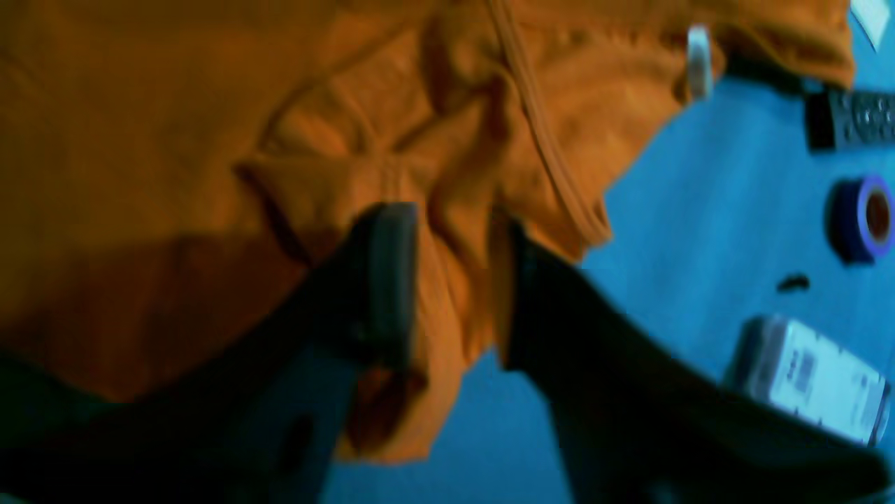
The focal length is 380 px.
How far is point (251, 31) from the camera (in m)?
0.151
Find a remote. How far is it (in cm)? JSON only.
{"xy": [849, 114], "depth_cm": 23.0}
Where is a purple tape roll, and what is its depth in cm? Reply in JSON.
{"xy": [862, 211], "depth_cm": 22.8}
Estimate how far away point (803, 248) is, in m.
0.232
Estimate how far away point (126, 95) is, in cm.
14.1
